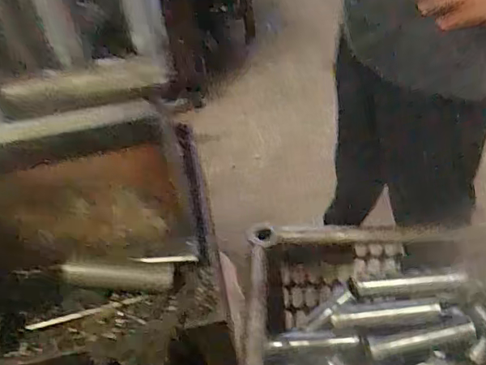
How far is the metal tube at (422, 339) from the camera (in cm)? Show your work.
Endpoints: (370, 351), (475, 331)
True span ~ 19.1 cm
Span in the image = sqrt((475 - 370)**2 + (351 - 331)**2) = 107 px
Focal length ~ 490 px
Depth = focal length * true span / span in the image = 490 * 19.1 / 107 = 87.5 cm
